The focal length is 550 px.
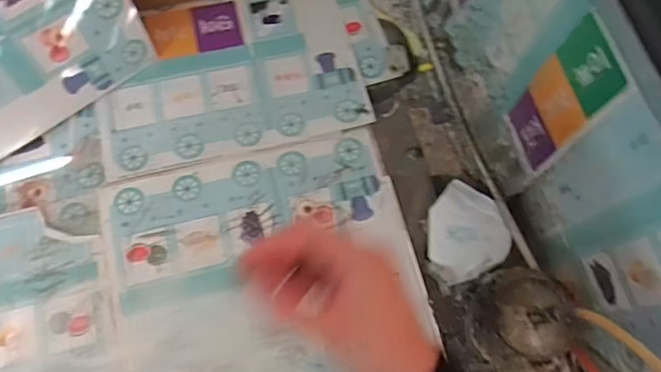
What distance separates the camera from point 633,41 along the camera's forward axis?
1.569 feet

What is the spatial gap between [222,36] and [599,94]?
0.555 m

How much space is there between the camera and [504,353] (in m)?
0.602

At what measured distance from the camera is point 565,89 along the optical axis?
583mm

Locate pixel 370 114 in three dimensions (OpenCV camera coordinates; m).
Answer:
(0.058, -0.105, 0.798)

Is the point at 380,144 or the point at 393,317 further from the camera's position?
the point at 380,144

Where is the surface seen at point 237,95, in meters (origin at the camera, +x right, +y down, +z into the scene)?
(-0.139, -0.136, 0.817)

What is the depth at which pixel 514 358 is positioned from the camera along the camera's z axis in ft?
1.962

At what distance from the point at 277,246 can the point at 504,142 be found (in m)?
0.487

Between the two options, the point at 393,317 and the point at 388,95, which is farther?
the point at 388,95

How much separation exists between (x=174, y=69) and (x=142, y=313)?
361 millimetres

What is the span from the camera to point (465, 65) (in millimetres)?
796

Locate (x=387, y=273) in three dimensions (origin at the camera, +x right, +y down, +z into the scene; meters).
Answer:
(0.036, 0.056, 0.349)

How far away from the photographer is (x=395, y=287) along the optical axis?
0.350 metres

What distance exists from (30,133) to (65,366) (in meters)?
0.325

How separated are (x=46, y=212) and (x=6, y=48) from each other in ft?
0.713

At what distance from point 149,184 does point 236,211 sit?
12.8 centimetres

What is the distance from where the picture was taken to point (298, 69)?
2.729 feet

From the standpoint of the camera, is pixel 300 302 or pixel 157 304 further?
pixel 157 304

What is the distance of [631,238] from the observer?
552 mm

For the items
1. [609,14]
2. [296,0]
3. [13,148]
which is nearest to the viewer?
[609,14]

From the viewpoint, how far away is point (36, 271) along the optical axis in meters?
0.715

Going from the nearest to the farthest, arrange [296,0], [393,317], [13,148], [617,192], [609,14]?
1. [393,317]
2. [609,14]
3. [617,192]
4. [13,148]
5. [296,0]
